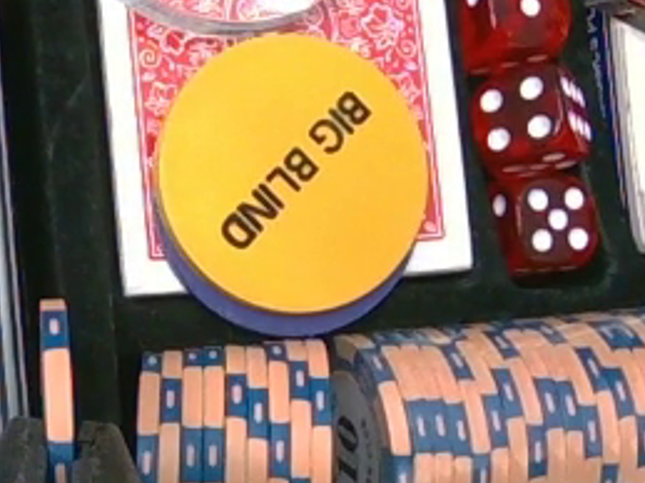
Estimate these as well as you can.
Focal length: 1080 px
Between point [606, 197] and point [322, 140], the one closer to the camera is point [322, 140].
Seen from the camera, point [564, 257] lies at a depth of 212 millimeters.
From point [643, 70] to point [606, 197] it is 25 millimeters.
Looking through the camera, point [643, 70] is about 223 millimeters away.
distance from point [322, 140] to point [469, 150] is roughly 38 millimeters
As the crow flies, point [491, 143] to point [564, 257] is 25 millimeters.
The distance from the camera to point [272, 359] is 177 millimeters.
Looking through the camera, point [491, 143] is about 213 millimeters away.
